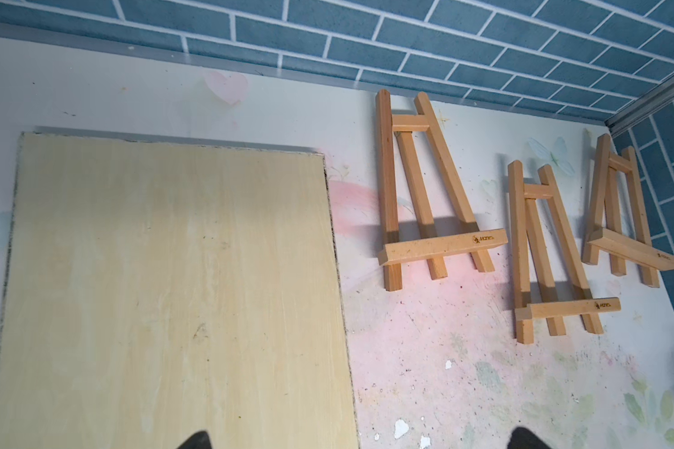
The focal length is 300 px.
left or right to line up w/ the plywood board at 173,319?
Left
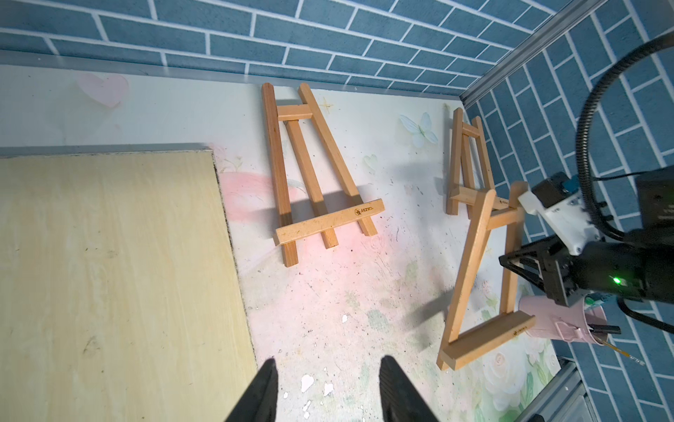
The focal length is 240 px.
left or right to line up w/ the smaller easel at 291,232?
Left
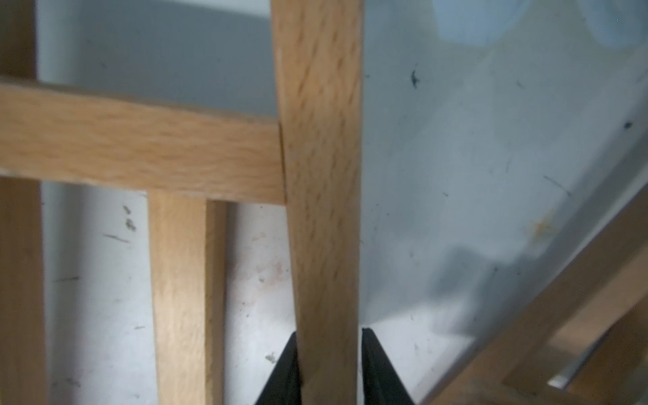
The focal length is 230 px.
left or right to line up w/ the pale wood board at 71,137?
Left
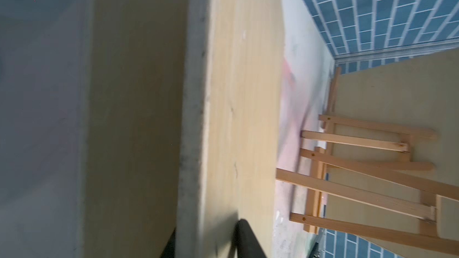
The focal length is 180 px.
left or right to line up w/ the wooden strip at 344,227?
Right
